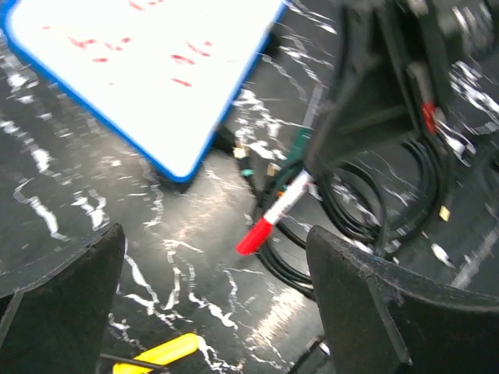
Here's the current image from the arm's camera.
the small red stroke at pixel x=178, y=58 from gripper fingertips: 9 inches
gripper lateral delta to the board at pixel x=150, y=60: left 2 inches
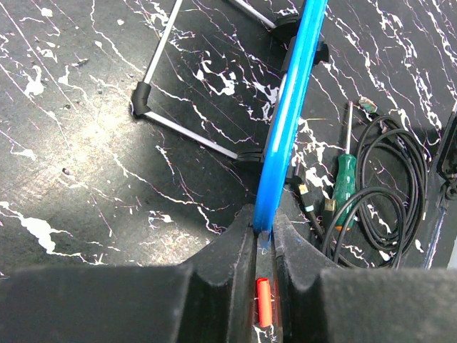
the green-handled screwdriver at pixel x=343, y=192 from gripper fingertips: 8 inches
